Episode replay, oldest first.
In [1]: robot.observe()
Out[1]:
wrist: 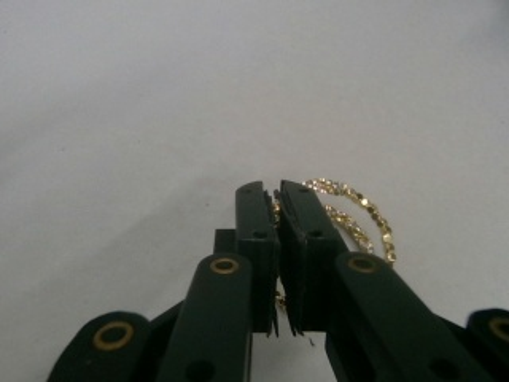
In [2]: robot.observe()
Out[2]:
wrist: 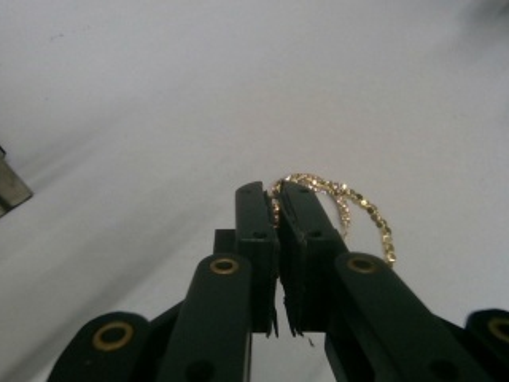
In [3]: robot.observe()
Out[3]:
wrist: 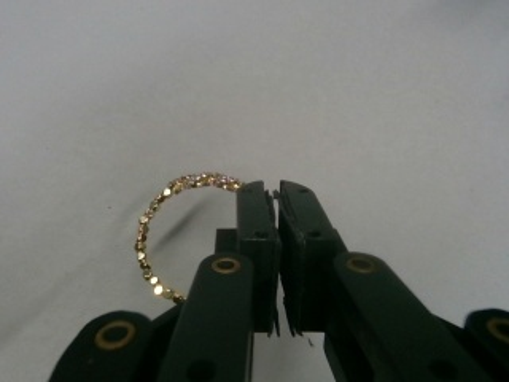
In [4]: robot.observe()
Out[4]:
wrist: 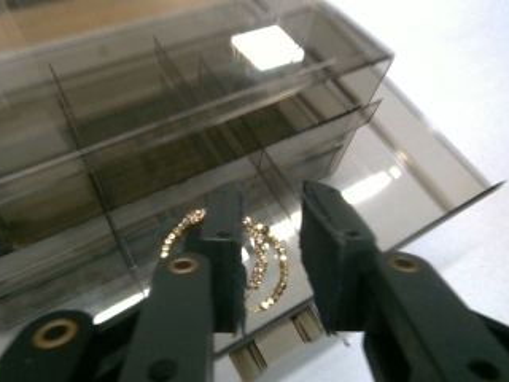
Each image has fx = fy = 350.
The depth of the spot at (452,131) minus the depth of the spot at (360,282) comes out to 0.226 metres.
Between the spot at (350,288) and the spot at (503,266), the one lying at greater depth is the spot at (503,266).
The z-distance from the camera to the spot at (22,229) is 0.210 metres.
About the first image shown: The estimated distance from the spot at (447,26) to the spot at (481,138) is 0.083 metres.
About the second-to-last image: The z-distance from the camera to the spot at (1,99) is 0.143 metres.
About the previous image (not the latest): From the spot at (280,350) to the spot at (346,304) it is 0.059 metres.
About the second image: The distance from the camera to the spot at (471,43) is 0.278 metres.
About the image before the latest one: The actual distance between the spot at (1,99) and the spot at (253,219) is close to 0.132 metres.
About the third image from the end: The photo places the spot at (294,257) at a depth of 0.084 metres.
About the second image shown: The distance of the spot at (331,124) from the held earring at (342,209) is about 0.058 metres.
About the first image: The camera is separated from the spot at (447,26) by 0.213 metres.
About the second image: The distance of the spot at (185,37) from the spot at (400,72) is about 0.152 metres.
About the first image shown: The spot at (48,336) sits 0.102 metres from the camera.
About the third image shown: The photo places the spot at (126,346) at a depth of 0.055 metres.
